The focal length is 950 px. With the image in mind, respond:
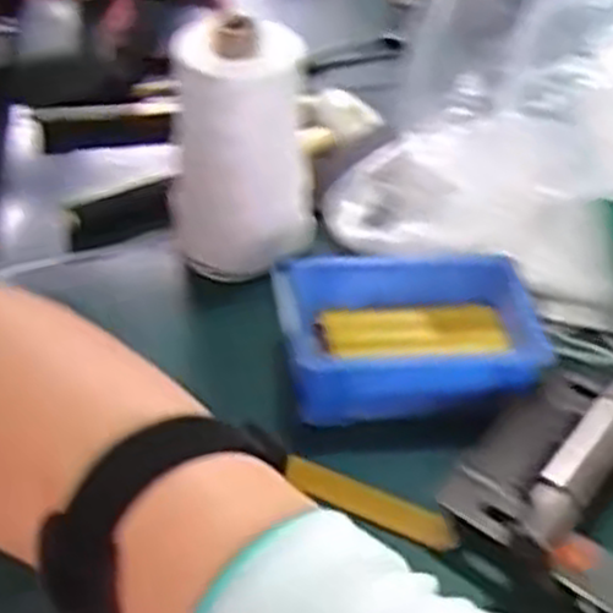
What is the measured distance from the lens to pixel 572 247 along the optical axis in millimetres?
660

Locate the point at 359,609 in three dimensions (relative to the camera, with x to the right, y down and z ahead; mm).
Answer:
(13, 74, 240)

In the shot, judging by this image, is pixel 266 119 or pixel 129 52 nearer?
pixel 266 119

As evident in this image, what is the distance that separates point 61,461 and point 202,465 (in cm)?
6.8

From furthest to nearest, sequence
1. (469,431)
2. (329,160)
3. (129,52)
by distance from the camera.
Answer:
1. (129,52)
2. (329,160)
3. (469,431)

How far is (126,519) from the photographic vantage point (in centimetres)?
27.1

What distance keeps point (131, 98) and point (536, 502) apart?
53.3 cm

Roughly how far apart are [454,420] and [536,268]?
148 mm

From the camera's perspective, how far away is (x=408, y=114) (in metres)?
0.733

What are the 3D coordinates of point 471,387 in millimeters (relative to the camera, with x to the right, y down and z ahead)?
(98, 47, 570)

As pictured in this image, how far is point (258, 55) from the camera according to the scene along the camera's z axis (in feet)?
1.985

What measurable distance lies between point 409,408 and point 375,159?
0.702 ft

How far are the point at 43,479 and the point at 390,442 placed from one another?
296 millimetres

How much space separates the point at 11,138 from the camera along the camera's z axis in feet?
2.741

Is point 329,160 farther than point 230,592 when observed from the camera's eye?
Yes

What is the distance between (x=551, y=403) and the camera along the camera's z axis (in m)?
0.570

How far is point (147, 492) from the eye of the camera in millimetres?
273

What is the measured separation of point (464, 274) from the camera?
62.6 cm

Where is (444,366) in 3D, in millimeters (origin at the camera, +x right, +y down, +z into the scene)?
(80, 34, 556)

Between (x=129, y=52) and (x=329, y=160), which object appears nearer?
(x=329, y=160)

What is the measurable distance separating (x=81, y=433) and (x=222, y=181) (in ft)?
1.113

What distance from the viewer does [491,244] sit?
664 millimetres

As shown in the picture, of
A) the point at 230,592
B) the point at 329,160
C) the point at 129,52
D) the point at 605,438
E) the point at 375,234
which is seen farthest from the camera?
the point at 129,52
